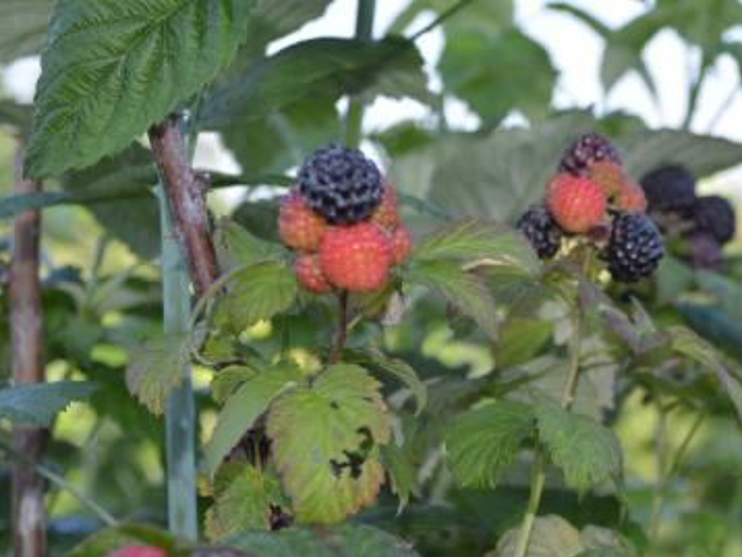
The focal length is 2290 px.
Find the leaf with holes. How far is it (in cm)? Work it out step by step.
Position in the image: (330, 444)
Endpoints: (320, 520), (340, 365)
Span in pixels = √((340 - 320)² + (520 - 365)²) = 156 px
Real span ≈ 2.8 cm
Distance = focal length × real span / span in pixels = 2290 × 2.8 / 156 = 41.1 cm
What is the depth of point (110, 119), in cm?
43.2
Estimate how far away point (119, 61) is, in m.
0.437
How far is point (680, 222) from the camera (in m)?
0.590
